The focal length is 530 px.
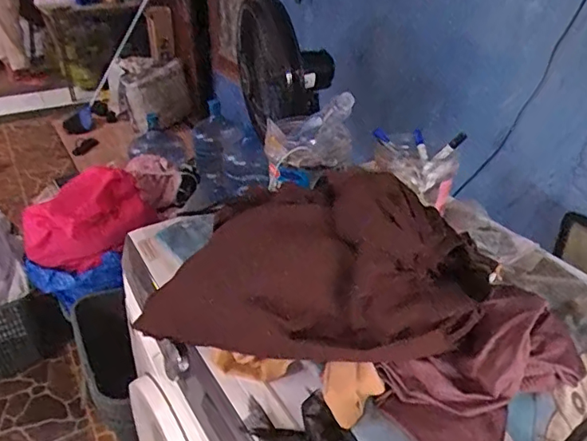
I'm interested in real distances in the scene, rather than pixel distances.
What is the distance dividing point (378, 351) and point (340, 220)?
155 mm

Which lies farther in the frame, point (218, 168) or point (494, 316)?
point (218, 168)

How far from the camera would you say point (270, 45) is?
1519mm

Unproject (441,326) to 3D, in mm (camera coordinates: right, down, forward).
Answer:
(159, 113, 571)

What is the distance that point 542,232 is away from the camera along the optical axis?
1.31 meters

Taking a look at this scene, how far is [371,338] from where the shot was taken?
0.59 meters

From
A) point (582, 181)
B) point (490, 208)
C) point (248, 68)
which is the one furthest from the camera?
point (248, 68)

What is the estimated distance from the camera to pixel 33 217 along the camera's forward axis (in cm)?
162.1

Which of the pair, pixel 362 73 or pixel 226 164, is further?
pixel 226 164

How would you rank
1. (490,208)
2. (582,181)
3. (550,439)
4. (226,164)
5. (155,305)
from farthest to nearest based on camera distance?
1. (226,164)
2. (490,208)
3. (582,181)
4. (155,305)
5. (550,439)

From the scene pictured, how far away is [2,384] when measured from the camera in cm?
182.9

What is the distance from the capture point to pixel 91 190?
62.81 inches

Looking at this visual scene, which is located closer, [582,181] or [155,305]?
[155,305]

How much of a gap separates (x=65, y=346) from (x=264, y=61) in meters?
1.18

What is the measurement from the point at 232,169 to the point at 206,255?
1802 mm

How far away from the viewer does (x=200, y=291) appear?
696 millimetres

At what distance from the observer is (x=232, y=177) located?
2.55 metres

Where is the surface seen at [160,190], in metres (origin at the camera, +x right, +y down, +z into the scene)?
(-0.448, -0.101, 1.800)

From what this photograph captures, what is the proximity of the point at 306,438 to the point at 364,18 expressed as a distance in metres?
1.44

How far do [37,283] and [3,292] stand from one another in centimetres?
11.4

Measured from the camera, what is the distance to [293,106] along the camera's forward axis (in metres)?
1.52

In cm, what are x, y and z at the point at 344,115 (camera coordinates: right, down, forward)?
(8.6, -17.8, 90.6)

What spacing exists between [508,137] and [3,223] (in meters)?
1.94
